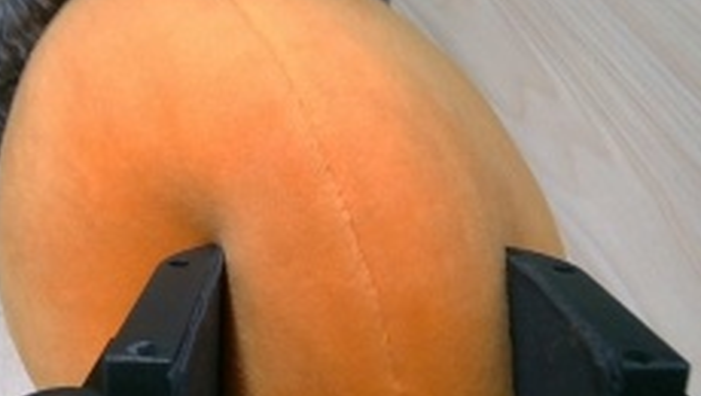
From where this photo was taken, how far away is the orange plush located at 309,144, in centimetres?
Depth: 8.7 centimetres.

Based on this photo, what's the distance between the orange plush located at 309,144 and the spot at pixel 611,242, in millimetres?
178 millimetres

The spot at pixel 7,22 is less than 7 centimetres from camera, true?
no

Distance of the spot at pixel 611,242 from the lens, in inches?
It's about 9.3 inches away.

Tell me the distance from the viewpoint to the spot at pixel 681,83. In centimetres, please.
Looks like 30.0 centimetres.

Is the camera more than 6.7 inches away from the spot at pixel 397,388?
no

